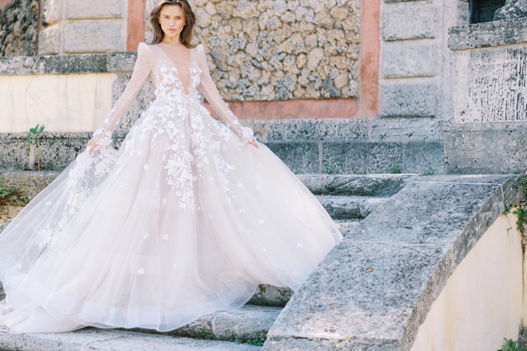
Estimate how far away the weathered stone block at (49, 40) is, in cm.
991.4
